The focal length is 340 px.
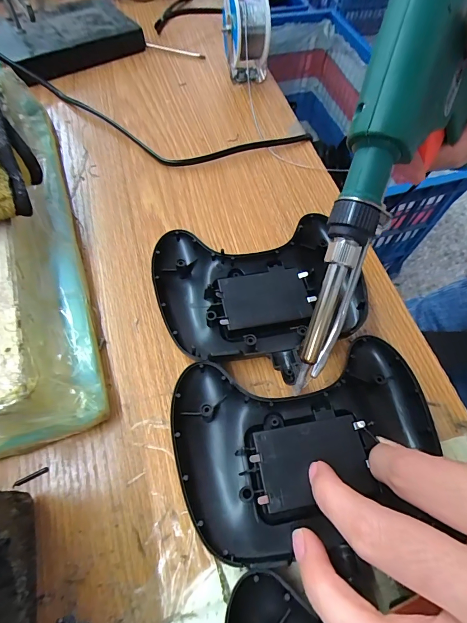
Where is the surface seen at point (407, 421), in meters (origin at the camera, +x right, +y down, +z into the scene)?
(0.090, 0.057, 0.175)

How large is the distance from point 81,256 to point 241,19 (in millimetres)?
244

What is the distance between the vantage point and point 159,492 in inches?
6.45

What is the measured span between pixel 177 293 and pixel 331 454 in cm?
12.5

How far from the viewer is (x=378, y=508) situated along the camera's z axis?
0.111 metres

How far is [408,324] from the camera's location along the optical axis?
0.211m

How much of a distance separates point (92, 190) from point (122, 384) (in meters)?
0.154

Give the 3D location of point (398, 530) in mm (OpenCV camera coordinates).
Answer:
(49, 65, 101)

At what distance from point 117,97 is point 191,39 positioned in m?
0.135

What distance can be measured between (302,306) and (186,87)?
25.4 cm

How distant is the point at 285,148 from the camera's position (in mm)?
288

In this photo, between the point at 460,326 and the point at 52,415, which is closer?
the point at 52,415

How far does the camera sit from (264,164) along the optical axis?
279 millimetres

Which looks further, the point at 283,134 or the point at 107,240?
the point at 283,134

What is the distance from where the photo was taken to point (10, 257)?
0.581 ft

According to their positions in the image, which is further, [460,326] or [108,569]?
[460,326]

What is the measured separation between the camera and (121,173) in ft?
0.877

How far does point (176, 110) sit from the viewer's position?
1.005 feet

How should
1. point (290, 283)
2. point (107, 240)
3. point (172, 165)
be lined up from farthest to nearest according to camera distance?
point (172, 165) > point (107, 240) > point (290, 283)

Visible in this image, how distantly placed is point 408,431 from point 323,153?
1.297 m

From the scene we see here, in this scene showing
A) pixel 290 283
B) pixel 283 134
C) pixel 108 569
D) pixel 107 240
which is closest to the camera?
pixel 108 569

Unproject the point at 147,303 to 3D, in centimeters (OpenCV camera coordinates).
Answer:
(-5.3, -0.5, 21.4)

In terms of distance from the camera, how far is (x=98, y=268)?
8.90 inches
